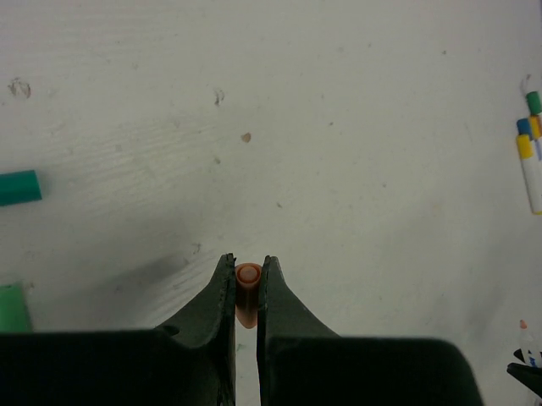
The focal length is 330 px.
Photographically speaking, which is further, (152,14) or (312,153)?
(312,153)

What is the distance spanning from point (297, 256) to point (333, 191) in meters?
0.054

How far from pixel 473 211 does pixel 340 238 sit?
209 millimetres

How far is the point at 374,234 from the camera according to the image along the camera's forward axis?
0.870ft

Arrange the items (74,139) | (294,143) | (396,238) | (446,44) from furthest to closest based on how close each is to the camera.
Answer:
(446,44)
(396,238)
(294,143)
(74,139)

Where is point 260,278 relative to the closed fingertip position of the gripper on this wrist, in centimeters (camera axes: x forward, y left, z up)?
(-3.6, -0.3, 0.0)

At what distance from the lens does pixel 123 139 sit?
0.157 metres

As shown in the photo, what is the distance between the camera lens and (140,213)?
0.532 feet

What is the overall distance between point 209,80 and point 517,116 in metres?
0.430

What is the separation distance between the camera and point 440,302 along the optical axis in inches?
12.87

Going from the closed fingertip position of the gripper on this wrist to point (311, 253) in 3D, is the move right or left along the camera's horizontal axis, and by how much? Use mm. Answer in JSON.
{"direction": "right", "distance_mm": 32}

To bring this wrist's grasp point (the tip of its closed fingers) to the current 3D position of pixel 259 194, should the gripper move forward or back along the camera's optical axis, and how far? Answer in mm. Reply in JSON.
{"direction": "forward", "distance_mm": 54}

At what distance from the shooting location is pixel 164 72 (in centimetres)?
16.7

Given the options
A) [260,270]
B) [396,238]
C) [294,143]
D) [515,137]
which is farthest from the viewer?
[515,137]

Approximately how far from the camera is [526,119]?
421 millimetres

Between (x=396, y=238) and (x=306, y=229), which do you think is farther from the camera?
(x=396, y=238)

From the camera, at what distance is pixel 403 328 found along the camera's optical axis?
29.2 cm

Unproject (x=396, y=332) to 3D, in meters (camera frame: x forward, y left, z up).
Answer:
(0.286, -0.105, -0.111)

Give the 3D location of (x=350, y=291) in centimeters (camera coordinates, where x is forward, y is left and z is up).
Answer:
(25.1, -5.6, -6.5)

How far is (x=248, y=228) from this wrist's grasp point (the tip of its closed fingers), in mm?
52

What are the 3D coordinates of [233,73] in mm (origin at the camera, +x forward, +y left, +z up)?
(190, 25, 76)

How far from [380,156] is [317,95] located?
7.9cm

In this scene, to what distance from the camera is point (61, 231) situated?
0.470 feet

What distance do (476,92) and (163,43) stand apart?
0.341 metres

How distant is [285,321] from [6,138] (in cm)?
13.5

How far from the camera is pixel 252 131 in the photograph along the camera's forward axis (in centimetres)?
19.8

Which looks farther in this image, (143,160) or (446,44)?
(446,44)
